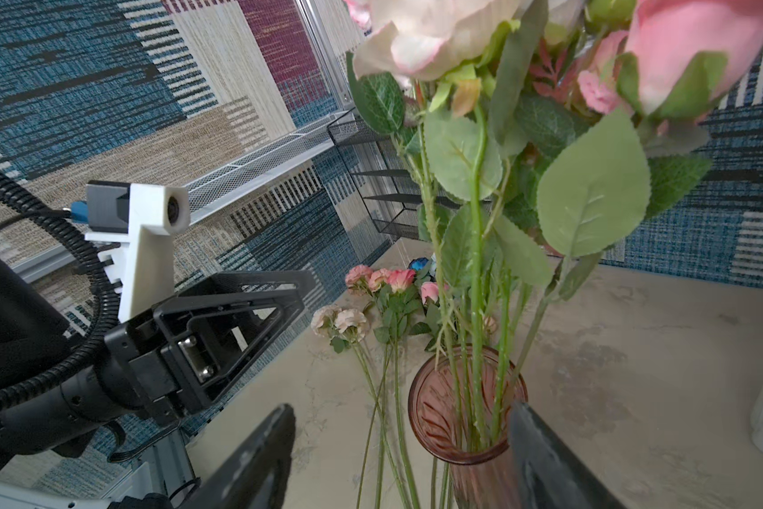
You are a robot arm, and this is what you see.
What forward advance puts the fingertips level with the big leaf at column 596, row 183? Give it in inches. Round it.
3
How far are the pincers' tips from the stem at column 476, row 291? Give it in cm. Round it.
12
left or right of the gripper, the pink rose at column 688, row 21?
right
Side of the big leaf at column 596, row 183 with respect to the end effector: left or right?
right
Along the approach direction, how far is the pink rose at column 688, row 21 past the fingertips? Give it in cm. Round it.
6
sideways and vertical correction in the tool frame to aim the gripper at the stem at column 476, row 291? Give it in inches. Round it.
2 right; 1 down
